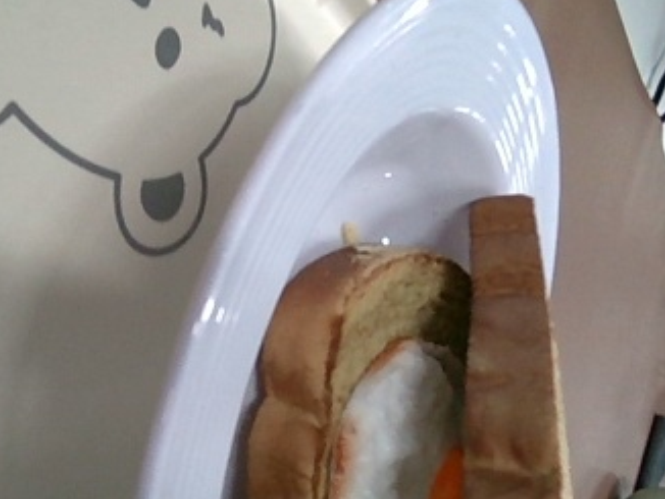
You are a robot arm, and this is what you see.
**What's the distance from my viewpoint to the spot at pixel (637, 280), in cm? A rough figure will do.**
75 cm

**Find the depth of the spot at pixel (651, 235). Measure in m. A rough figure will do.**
0.77 m

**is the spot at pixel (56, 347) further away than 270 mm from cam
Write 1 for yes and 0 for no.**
0

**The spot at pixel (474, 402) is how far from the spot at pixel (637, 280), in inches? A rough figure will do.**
24 in

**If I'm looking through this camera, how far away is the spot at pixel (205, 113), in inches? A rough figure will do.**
9 in

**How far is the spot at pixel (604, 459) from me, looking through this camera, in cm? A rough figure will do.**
77 cm

